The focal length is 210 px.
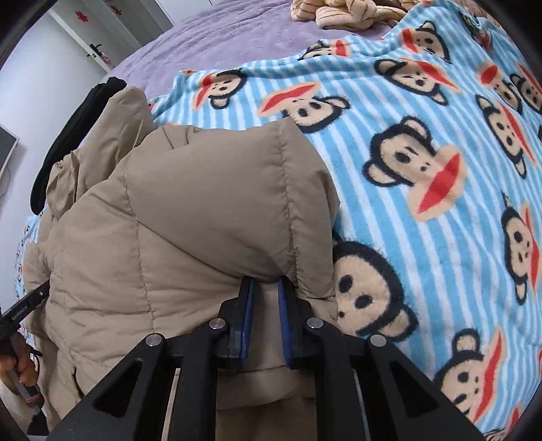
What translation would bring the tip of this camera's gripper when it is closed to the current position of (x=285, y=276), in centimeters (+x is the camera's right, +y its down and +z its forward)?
(0.9, -1.3, -2.1)

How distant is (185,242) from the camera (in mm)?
102

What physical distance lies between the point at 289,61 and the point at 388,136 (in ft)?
0.527

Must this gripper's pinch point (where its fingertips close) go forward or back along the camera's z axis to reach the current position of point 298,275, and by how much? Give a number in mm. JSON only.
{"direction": "back", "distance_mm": 26}

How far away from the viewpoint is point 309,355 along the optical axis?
6.5 centimetres

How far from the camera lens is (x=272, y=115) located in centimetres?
17.0

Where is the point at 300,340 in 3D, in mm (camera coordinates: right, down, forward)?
(13, 42, 72)

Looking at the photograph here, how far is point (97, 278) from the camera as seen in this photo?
9.7 cm

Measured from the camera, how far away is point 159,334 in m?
0.069

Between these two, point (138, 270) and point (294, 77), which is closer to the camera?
point (138, 270)

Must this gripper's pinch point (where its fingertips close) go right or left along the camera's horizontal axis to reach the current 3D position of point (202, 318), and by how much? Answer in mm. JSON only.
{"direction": "left", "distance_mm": 33}

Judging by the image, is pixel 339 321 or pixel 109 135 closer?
pixel 339 321

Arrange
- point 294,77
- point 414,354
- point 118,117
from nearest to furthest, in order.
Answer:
point 414,354
point 118,117
point 294,77

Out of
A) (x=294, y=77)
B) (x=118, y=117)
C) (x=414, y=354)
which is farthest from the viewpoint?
(x=294, y=77)

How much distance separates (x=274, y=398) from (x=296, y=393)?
0.013m

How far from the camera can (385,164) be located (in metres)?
0.118

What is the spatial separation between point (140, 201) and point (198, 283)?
61 mm

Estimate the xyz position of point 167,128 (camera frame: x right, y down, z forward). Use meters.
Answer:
(-0.090, -0.095, 0.161)

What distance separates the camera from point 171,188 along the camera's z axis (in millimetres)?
102

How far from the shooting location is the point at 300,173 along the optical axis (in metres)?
0.094

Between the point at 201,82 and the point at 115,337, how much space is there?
11.36 inches

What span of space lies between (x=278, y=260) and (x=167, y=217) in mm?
62

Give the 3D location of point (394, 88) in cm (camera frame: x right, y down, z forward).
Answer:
(11.4, -12.7, 12.5)

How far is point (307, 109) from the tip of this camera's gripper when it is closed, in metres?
0.154

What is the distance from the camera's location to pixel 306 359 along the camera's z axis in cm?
6.5

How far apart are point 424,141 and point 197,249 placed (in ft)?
0.549
